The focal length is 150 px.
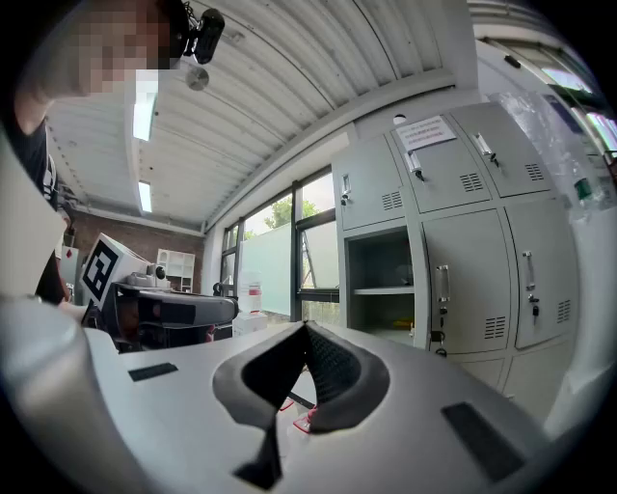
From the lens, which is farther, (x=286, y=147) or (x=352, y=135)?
(x=286, y=147)

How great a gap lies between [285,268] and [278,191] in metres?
1.193

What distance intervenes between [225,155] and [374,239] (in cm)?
216.6

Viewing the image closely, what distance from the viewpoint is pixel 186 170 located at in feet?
5.638

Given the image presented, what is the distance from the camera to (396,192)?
467mm

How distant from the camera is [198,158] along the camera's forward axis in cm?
158.4

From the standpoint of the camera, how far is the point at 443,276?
0.335 meters

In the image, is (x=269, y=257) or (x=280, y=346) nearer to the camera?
(x=280, y=346)

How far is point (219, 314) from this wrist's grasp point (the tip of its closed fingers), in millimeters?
92

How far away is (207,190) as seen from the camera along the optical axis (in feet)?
7.594

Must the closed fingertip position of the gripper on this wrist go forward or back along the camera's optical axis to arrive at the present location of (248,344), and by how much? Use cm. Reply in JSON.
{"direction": "back", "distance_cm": 4.2}

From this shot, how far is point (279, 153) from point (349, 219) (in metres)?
1.644

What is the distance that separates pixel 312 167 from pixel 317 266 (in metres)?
1.237

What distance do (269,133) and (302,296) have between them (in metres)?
1.953

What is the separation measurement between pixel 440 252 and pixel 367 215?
281 millimetres

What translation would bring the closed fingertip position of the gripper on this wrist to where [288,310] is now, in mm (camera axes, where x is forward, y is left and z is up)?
(1647, 251, -740)

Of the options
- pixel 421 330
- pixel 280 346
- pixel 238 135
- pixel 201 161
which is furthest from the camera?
pixel 201 161

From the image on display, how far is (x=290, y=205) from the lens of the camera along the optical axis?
6.687ft

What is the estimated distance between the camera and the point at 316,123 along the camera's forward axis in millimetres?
1329

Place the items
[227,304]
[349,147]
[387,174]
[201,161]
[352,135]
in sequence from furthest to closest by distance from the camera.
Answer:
[201,161] → [352,135] → [349,147] → [387,174] → [227,304]

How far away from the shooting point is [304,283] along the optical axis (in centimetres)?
169.0

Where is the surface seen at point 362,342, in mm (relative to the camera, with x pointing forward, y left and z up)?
(73, -31, -54)

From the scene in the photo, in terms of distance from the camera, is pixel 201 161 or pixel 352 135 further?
pixel 201 161

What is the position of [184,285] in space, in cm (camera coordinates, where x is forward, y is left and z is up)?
(301.4, 319.5, -96.2)

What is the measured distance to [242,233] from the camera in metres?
2.852

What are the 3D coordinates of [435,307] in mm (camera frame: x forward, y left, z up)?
(335, -375, -177)

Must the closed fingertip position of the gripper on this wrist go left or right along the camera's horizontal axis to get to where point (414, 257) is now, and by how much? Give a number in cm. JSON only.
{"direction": "right", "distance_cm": 18.4}
